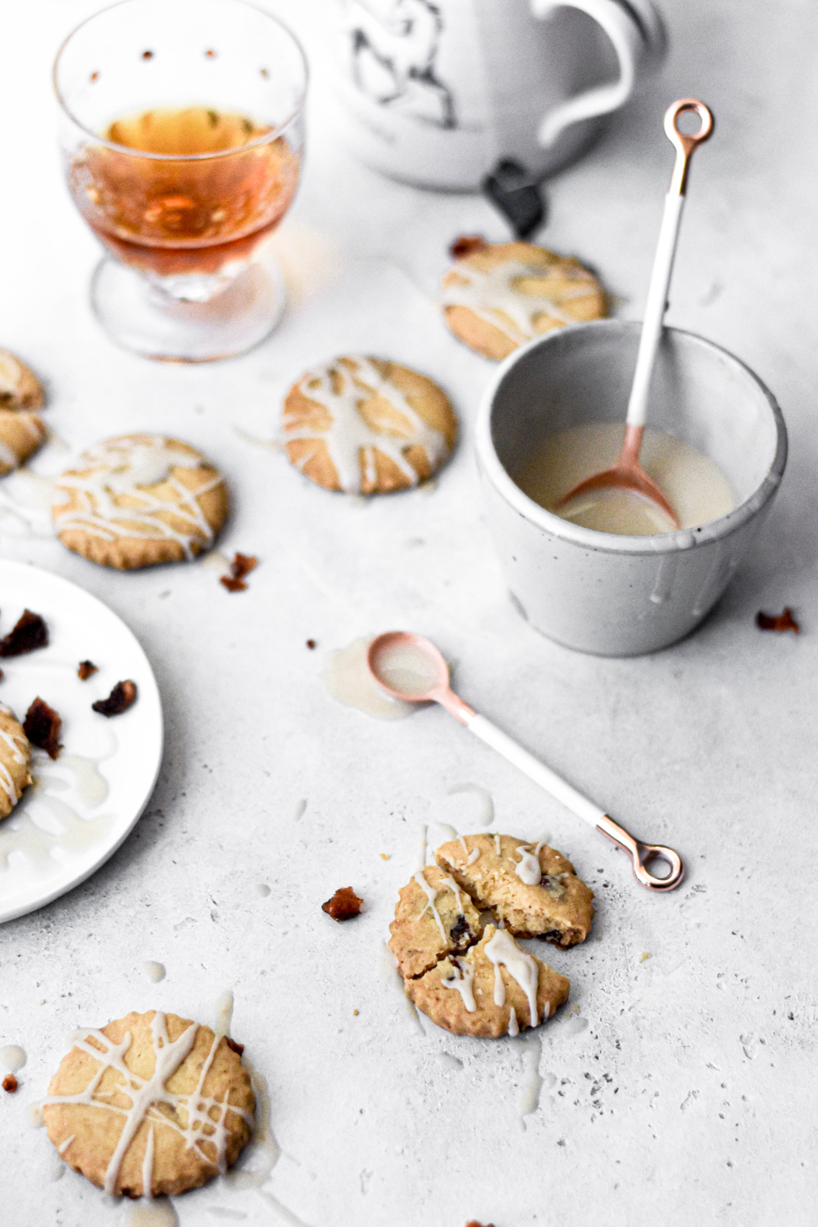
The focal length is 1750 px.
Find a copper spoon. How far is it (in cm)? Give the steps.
Location: (654, 323)
Endpoints: (621, 488), (694, 98)
Size in pixels = √((694 − 621)² + (488 − 98)²) = 397 px
Real size ≈ 10.5 cm
Distance from the camera = focal length × real size ÷ size in pixels = 1750 × 10.5 ÷ 397 = 46.3 cm
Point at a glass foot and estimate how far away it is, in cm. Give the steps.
Location: (187, 317)
Endpoints: (96, 314), (282, 312)
Size in pixels = √((282 − 96)² + (314 − 312)²) = 186 px
Real size ≈ 6.1 cm
Distance from the camera = focal length × real size ÷ size in pixels = 1750 × 6.1 ÷ 186 = 57.4 cm
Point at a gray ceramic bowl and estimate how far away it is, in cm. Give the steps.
Location: (607, 563)
Endpoints: (595, 652), (639, 325)
Size in pixels = √((639 − 595)² + (652 − 325)²) = 330 px
Real size ≈ 9.0 cm
Distance from the camera = focal length × real size ÷ size in pixels = 1750 × 9.0 ÷ 330 = 47.7 cm
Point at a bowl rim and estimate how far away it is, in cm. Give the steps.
Location: (615, 537)
Endpoints: (475, 432), (776, 488)
Size in pixels = √((776 − 475)² + (488 − 432)²) = 306 px
Real size ≈ 7.8 cm
Distance from the camera = focal length × real size ÷ size in pixels = 1750 × 7.8 ÷ 306 = 44.6 cm
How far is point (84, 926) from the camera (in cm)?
44.6
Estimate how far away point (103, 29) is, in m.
0.546
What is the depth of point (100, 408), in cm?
54.5
